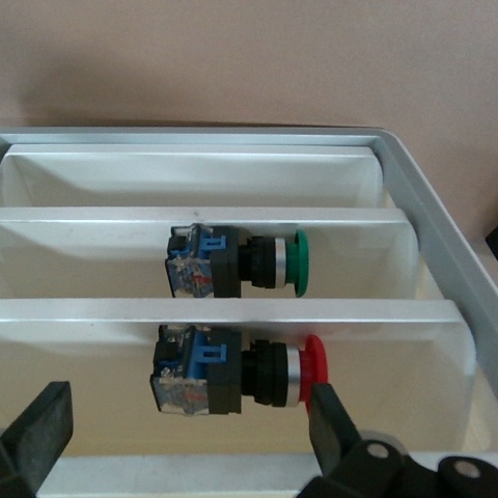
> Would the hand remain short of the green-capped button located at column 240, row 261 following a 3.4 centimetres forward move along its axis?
Yep
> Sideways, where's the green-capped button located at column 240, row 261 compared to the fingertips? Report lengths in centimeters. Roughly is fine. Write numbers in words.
Two centimetres right
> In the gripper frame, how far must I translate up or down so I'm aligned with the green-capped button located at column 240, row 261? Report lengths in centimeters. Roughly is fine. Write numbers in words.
Five centimetres up
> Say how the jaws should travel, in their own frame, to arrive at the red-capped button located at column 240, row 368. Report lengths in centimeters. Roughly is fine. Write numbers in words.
Two centimetres right, one centimetre up and two centimetres forward
